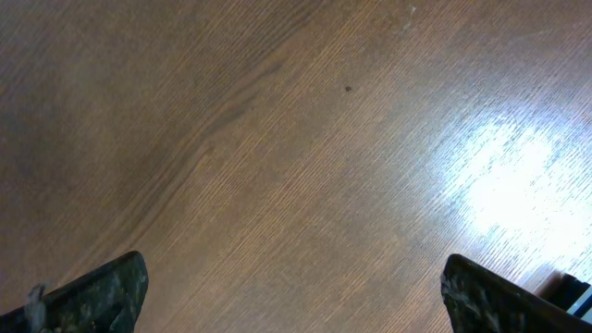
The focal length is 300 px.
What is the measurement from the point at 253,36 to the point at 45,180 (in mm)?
233

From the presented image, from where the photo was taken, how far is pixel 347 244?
0.271 metres

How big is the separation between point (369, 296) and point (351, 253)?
0.043 m

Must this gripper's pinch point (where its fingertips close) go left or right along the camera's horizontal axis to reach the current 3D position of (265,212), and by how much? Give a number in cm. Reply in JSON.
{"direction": "left", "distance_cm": 2.5}

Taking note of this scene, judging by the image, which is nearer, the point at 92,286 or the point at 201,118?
the point at 92,286

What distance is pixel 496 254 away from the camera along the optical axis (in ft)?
0.885

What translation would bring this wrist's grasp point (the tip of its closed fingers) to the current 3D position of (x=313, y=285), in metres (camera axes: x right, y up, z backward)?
(0.018, -0.075, -0.180)

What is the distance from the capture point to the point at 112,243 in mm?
277

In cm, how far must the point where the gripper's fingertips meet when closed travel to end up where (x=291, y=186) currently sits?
17.5

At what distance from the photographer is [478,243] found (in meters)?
0.269

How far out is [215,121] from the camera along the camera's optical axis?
10.55 inches

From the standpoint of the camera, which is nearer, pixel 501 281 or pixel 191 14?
pixel 501 281

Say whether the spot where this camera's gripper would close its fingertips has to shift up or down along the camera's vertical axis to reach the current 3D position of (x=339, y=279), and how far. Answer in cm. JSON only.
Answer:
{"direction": "down", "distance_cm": 7.0}

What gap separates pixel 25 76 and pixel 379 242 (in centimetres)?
35.5

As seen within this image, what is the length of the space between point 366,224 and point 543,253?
0.533ft

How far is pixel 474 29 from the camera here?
25.8cm

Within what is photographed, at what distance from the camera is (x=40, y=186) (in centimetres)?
27.6

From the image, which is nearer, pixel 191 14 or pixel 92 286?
pixel 92 286

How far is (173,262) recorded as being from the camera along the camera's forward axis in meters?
0.276

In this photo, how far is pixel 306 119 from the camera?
0.872ft

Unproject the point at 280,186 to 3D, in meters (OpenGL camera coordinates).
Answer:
(-0.011, -0.019, -0.270)

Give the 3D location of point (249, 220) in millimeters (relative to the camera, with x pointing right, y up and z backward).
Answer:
(-40, -50, -272)

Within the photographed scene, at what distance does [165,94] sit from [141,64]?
0.034 meters

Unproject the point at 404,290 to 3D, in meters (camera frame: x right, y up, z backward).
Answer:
(0.102, -0.115, -0.273)

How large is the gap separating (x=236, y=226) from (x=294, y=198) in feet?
0.193
